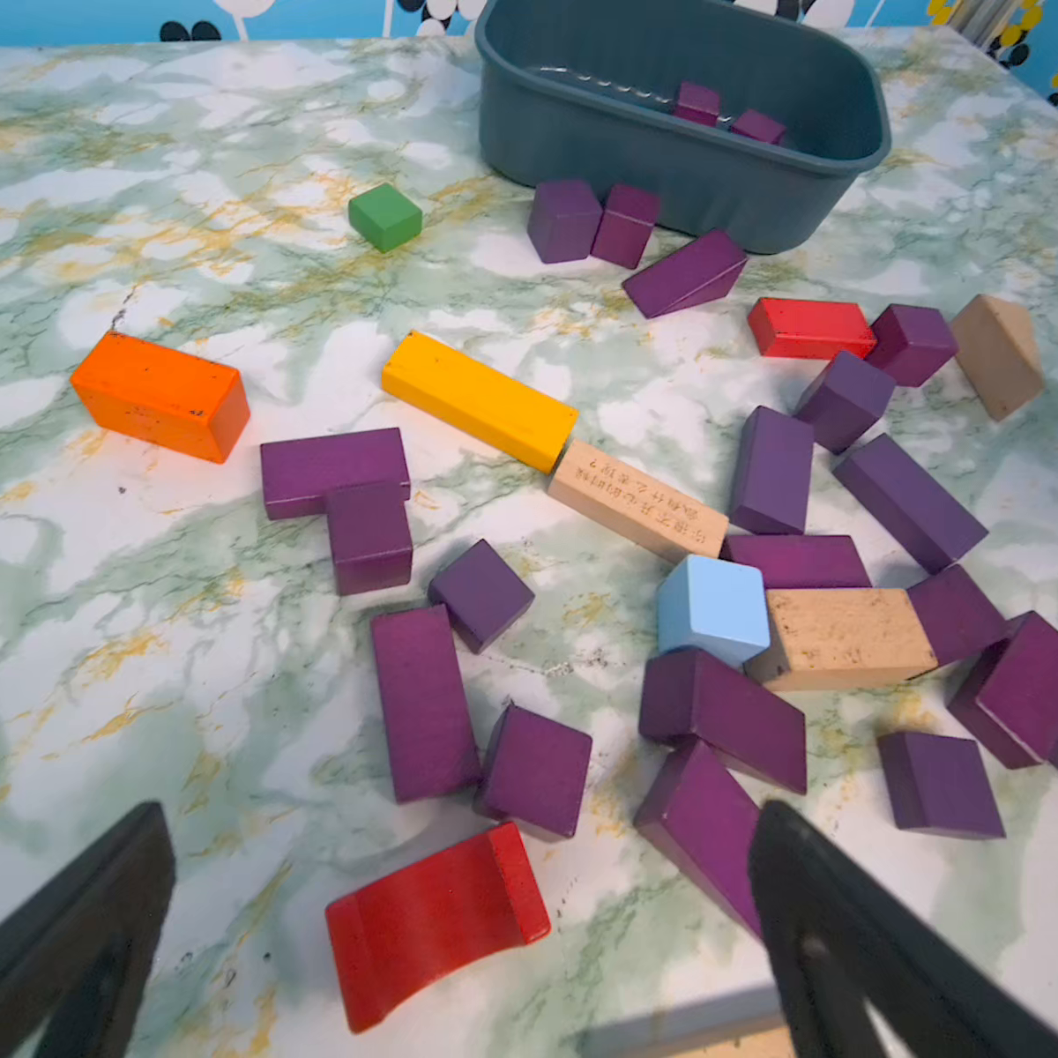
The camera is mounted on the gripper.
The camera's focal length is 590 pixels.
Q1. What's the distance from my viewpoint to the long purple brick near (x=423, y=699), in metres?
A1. That's 0.206m.

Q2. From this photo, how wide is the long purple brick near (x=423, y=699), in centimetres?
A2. Maybe 2.9cm.

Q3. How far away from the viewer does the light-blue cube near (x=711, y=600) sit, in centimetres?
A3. Somewhere near 22.1cm.

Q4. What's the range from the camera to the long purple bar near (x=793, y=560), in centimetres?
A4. About 25.4cm from the camera.

